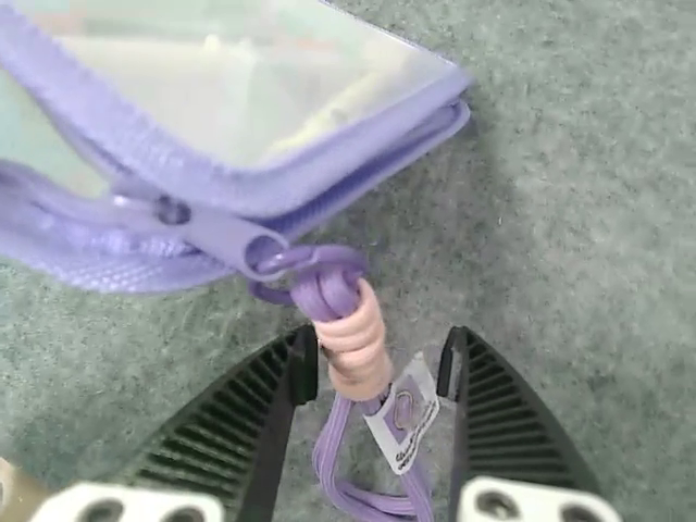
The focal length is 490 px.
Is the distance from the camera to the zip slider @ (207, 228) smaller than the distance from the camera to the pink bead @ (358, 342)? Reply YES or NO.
YES

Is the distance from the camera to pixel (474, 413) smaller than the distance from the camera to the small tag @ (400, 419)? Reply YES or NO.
YES

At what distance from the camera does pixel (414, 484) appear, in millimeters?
Roughly 188 mm from the viewpoint.

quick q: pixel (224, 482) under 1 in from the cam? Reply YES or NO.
NO

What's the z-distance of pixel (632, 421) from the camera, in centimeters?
Looks like 19.1 cm.

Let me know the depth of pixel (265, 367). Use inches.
Maybe 4.6 in.

